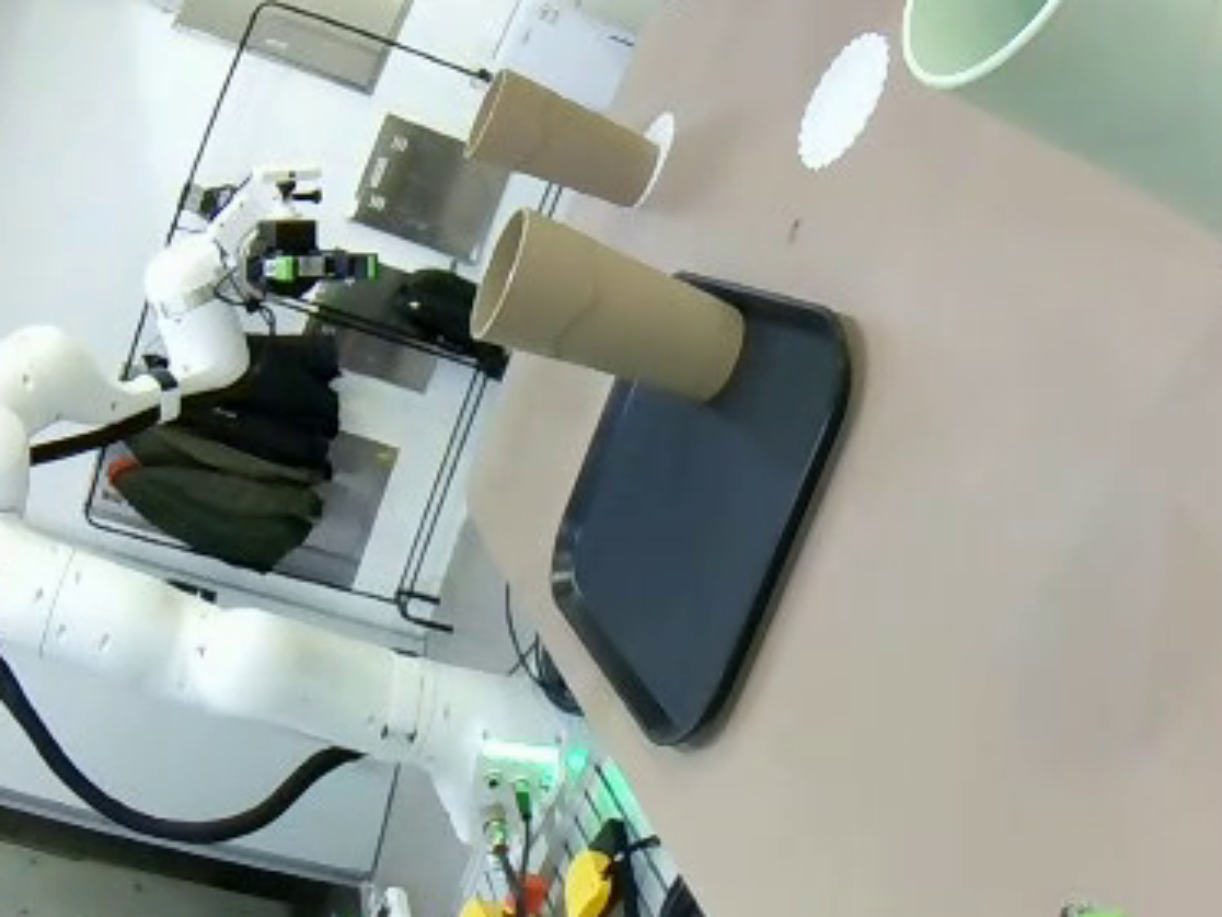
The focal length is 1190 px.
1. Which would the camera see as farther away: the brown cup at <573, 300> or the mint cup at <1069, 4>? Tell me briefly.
My answer is the brown cup.
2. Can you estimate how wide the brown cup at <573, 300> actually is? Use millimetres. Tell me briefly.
My estimate is 71 mm.
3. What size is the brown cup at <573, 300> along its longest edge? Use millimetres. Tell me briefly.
170 mm.
